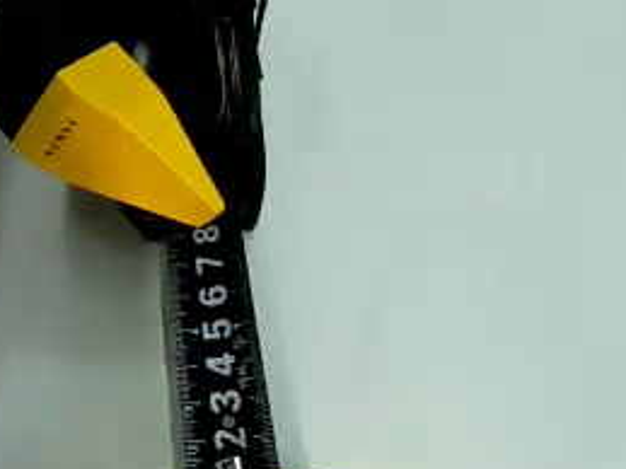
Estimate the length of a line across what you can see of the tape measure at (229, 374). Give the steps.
Real size: about 2.2 cm
Opposite edges: (173, 383), (261, 369)
Size in the image = sqrt((261 - 173)^2 + (383 - 369)^2) = 89 px
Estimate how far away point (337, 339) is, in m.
0.145
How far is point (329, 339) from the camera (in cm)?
14.5
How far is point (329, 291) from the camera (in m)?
0.152
